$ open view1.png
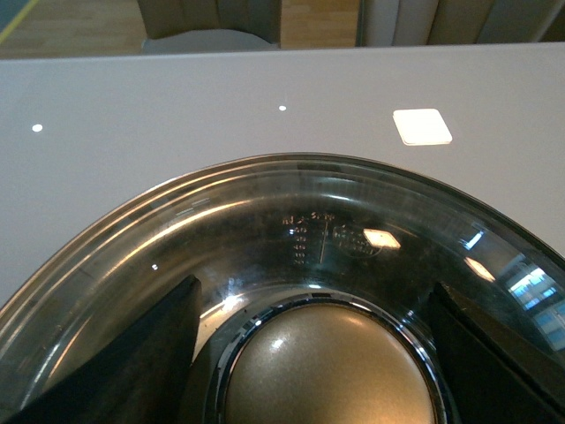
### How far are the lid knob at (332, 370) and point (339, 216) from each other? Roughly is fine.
11 centimetres

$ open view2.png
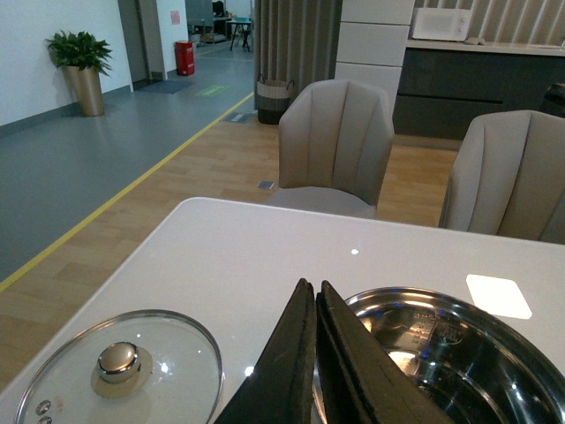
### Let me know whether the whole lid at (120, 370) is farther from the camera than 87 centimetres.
No

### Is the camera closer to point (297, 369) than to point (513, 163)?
Yes

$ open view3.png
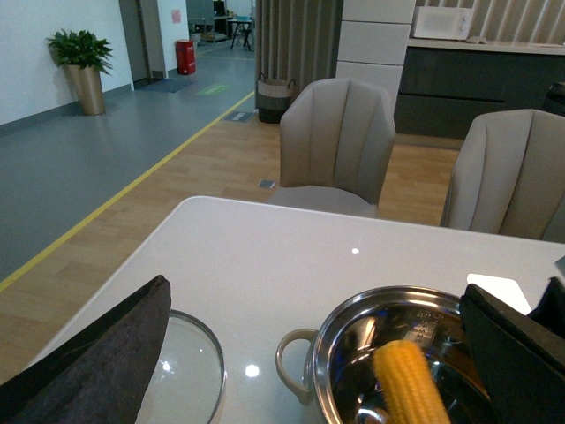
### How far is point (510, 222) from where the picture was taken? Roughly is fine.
117 centimetres

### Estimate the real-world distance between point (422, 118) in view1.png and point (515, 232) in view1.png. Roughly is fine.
31 centimetres

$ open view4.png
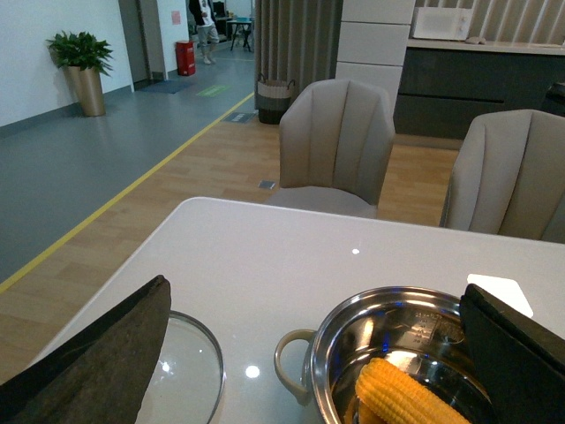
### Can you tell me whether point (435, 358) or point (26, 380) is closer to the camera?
Point (26, 380)

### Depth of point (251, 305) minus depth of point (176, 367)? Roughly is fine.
11 centimetres

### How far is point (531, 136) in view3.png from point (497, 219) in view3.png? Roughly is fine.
28 centimetres

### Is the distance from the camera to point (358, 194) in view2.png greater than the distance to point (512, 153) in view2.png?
Yes

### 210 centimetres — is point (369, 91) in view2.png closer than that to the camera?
Yes

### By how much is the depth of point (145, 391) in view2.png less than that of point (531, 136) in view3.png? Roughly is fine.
64 centimetres

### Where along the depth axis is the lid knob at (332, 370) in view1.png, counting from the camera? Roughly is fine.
8 centimetres

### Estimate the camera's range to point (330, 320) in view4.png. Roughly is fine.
37 centimetres

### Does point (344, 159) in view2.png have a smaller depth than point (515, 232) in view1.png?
No

